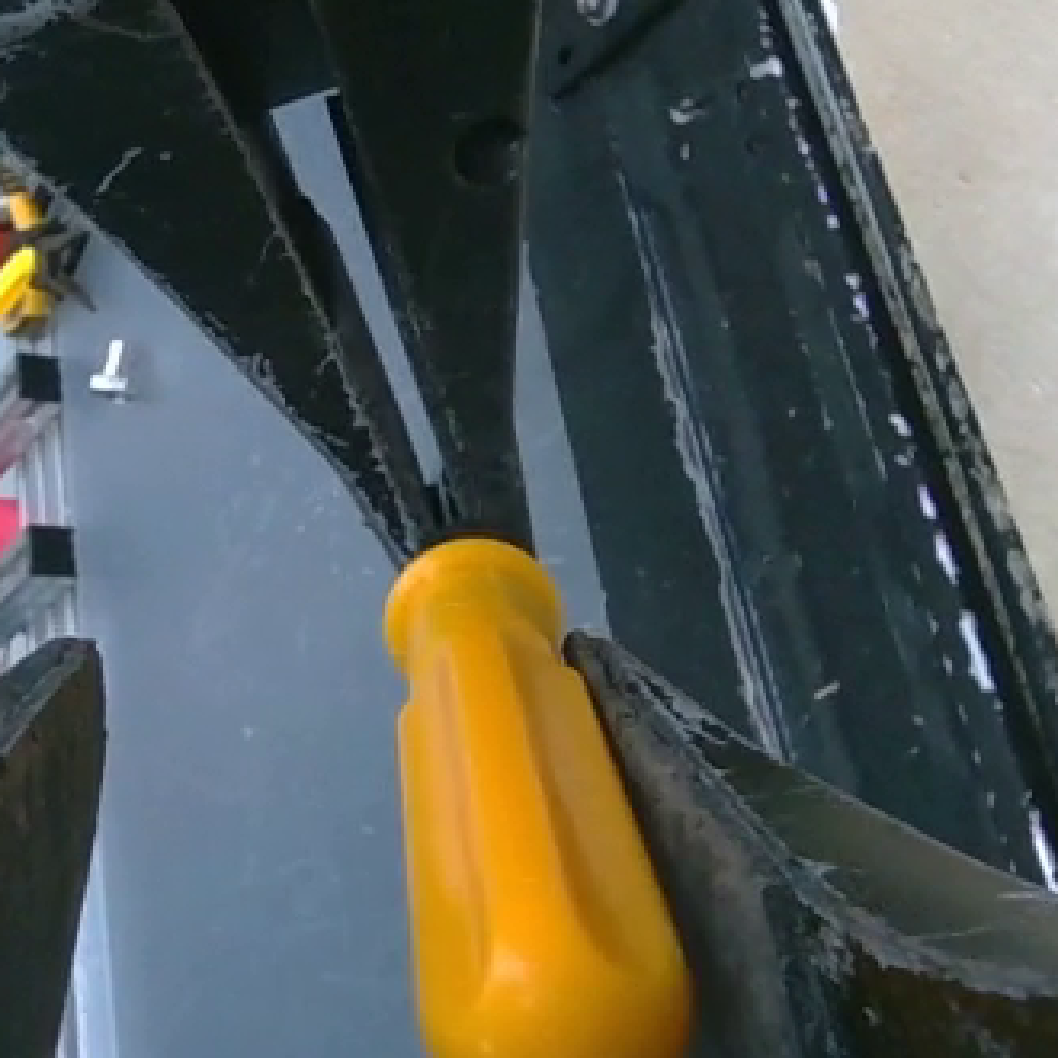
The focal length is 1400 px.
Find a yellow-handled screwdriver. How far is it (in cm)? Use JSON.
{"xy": [549, 960], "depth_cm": 8.8}
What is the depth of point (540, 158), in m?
0.46
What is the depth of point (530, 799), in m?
0.10
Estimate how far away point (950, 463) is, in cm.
32.7
